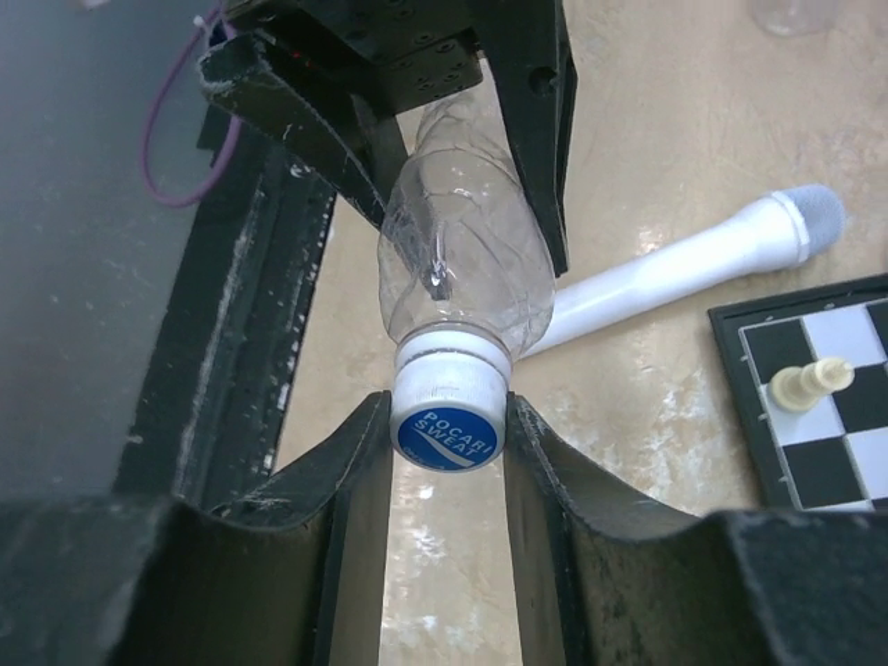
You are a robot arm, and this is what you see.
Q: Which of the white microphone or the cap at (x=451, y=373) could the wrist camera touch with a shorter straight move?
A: the cap
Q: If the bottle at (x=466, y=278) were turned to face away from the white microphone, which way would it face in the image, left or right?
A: left
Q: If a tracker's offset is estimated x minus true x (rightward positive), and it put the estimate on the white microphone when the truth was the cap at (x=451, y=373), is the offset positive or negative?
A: positive
